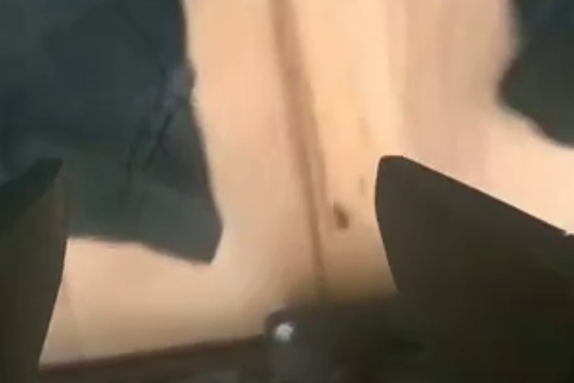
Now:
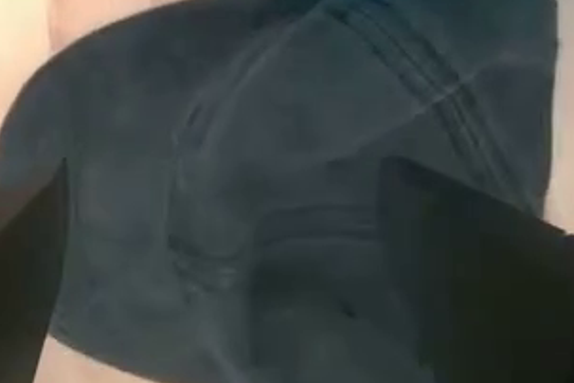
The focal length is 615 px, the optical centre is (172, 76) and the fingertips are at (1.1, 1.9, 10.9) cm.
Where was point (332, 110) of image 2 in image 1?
out of view
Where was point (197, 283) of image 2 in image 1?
out of view
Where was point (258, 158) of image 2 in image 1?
out of view
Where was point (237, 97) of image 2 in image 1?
out of view
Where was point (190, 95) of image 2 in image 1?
out of view
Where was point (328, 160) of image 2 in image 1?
[44, 34]
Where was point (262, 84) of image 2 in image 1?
out of view
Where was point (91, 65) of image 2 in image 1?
out of view
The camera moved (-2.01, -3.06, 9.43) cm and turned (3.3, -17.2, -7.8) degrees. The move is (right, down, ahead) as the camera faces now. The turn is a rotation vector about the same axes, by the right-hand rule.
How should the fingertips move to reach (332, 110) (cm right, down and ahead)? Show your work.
In image 1: out of view, so can't triangulate
Estimated depth ≈ 17.4 cm
Right of the camera = (x − centre x) × depth / focal length = (332 − 172) × 17.4 / 615 = 4.5 cm
Down from the camera = (y − centre y) × depth / focal length = (110 − 76) × 17.4 / 615 = 1.0 cm
Offset = (right, down, depth) − fingertips = (4.5, 1.0, 17.4) − (1.1, 1.9, 10.9) = (3.4, -0.9, 6.5) cm
If I closed now, would that point be between the fingertips? no
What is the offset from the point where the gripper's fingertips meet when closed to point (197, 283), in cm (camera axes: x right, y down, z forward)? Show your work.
In image 1: out of view, so can't triangulate
Estimated depth ≈ 19.8 cm
Right of the camera = (x − centre x) × depth / focal length = (197 − 172) × 19.8 / 615 = 0.8 cm
Down from the camera = (y − centre y) × depth / focal length = (283 − 76) × 19.8 / 615 = 6.7 cm
Offset = (right, down, depth) − fingertips = (0.8, 6.7, 19.8) − (1.1, 1.9, 10.9) = (-0.3, 4.8, 8.9) cm
If I closed now, would that point be between the fingertips? no
